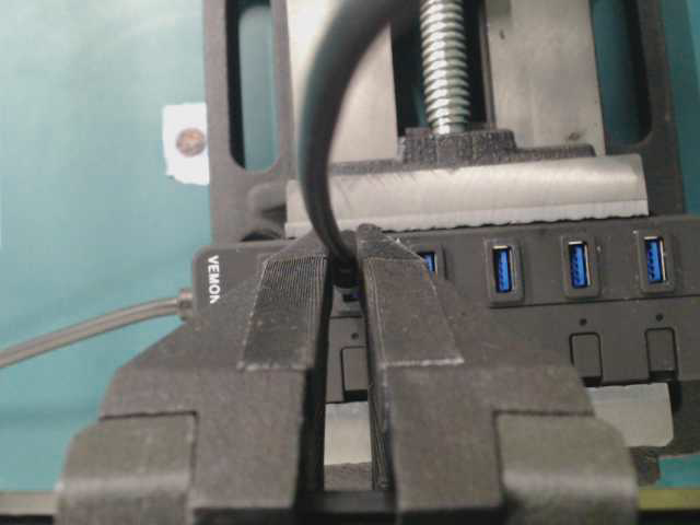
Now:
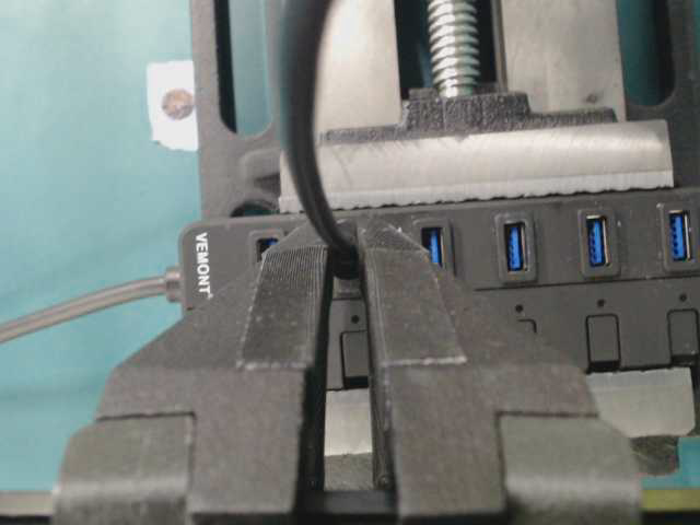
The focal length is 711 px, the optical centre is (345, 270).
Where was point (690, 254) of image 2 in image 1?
[666, 277]
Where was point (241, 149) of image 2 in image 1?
[249, 183]
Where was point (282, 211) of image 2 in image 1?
[288, 237]
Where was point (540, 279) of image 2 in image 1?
[527, 299]
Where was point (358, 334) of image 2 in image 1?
[357, 349]
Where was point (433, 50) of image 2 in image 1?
[427, 92]
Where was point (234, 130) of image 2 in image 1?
[243, 166]
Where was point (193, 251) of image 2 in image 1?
[205, 272]
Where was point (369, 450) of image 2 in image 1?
[368, 458]
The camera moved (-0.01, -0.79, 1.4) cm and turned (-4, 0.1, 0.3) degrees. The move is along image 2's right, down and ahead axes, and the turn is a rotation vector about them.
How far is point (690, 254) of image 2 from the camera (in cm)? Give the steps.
Match in image 1: (666, 277)
Lens distortion: small
With the camera's turn undone = (666, 277) rotated by (4, -0.1, -0.3) degrees = (665, 226)
Shift in y = 226 - 254 = -28 px
Pixels from centre = 226 - 270 = -44 px
Depth = (focal length * move down - pixels from centre * move ahead) / shift = (711 * (-0.79) - (-44) * 1.4) / (-28) = (-561.69 - (-61.6)) / (-28) = -500.09 / (-28) = 17.9 cm
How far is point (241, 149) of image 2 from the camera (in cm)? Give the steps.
Match in image 1: (249, 183)
Lens distortion: small
With the camera's turn undone = (249, 183) rotated by (4, -0.1, -0.3) degrees = (246, 133)
Shift in y = 133 - 149 = -16 px
Pixels from centre = 133 - 270 = -137 px
Depth = (focal length * move down - pixels from centre * move ahead) / shift = (711 * (-0.79) - (-137) * 1.4) / (-16) = (-561.69 - (-191.8)) / (-16) = -369.89 / (-16) = 23.1 cm
